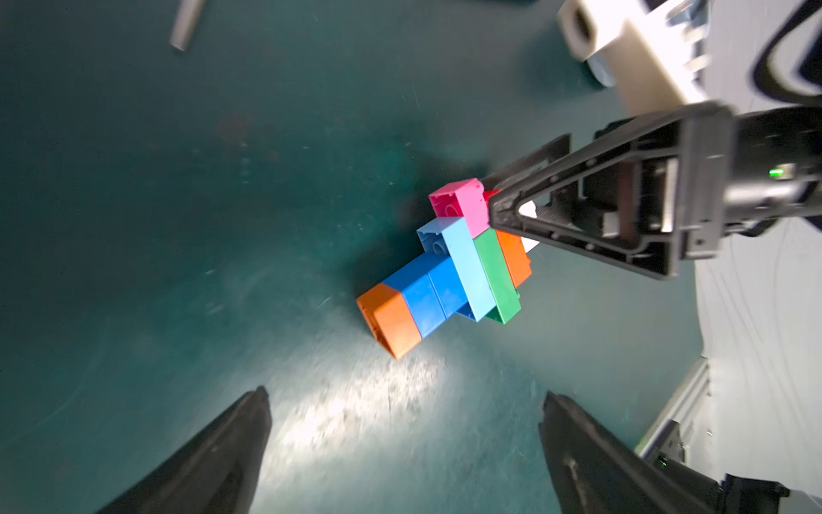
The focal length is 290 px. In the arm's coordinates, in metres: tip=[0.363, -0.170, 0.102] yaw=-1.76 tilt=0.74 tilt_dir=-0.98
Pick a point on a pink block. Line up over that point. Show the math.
Pink block: pixel (458, 200)
Going straight down, the gripper lands at: (327, 345)
Offset right in the picture ≈ 0.073 m
Offset up in the picture ≈ 0.082 m
Picture right, in the arm's axes = (cos(yaw), sin(yaw)) = (cos(-1.76), sin(-1.76)) = (-0.188, -0.982)
Picture up, in the arm's axes = (-sin(yaw), cos(yaw)) = (0.982, -0.188)
Move = offset right * picture right + offset up * picture up = 0.073 * (-0.188, -0.982) + 0.082 * (0.982, -0.188) = (0.067, -0.087) m
Goal = tip + move = (0.363, -0.170) + (0.067, -0.087) = (0.430, -0.257) m
Distance to move = sqrt(0.067^2 + (-0.087)^2) = 0.110 m
Lined up before moving (within 0.02 m)? 0.110 >= 0.02, so no
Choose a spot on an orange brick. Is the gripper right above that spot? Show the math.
Orange brick: pixel (383, 306)
Going straight down, the gripper lands at: (327, 345)
Offset right in the picture ≈ 0.024 m
Offset up in the picture ≈ 0.024 m
Picture right, in the arm's axes = (cos(yaw), sin(yaw)) = (cos(-1.76), sin(-1.76)) = (-0.188, -0.982)
Picture up, in the arm's axes = (-sin(yaw), cos(yaw)) = (0.982, -0.188)
Move = offset right * picture right + offset up * picture up = 0.024 * (-0.188, -0.982) + 0.024 * (0.982, -0.188) = (0.019, -0.028) m
Goal = tip + move = (0.363, -0.170) + (0.019, -0.028) = (0.382, -0.198) m
Distance to move = sqrt(0.019^2 + (-0.028)^2) = 0.034 m
Lined up (within 0.02 m)? 0.034 >= 0.02, so no
